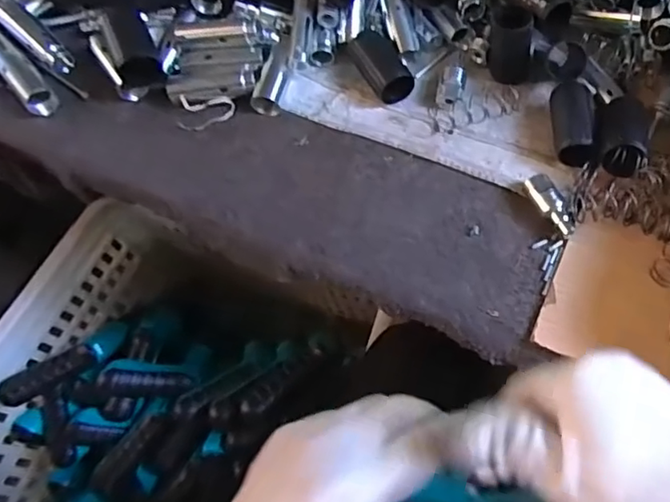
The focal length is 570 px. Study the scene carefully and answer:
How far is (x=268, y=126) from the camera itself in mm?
489

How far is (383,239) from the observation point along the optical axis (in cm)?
41.9

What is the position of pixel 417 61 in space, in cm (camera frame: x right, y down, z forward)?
(7.5, -17.0, 49.3)

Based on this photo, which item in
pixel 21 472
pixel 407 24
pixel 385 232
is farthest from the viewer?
pixel 21 472

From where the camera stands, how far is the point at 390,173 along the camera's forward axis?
1.457ft

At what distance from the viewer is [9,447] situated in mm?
846

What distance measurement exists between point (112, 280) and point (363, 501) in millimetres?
724

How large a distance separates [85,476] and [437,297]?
587mm

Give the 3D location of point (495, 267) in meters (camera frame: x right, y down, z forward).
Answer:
(0.116, 0.011, 0.396)

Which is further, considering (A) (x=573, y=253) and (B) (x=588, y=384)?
(A) (x=573, y=253)

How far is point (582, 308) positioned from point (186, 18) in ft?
1.410

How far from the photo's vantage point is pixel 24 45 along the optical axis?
1.783 feet

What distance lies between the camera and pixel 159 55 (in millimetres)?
508

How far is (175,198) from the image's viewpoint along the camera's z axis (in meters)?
0.476

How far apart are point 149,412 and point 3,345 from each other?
179 mm

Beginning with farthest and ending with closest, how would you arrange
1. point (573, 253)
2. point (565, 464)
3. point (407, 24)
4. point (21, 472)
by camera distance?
point (21, 472) → point (407, 24) → point (573, 253) → point (565, 464)

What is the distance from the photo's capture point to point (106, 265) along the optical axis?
2.888 ft

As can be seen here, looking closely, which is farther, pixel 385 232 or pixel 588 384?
pixel 385 232

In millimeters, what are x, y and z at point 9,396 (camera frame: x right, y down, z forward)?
(-353, 157, 777)

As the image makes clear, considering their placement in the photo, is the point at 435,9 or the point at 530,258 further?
the point at 435,9

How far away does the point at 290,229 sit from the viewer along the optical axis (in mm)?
444

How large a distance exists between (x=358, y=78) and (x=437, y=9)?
0.321ft

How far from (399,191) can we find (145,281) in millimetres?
629
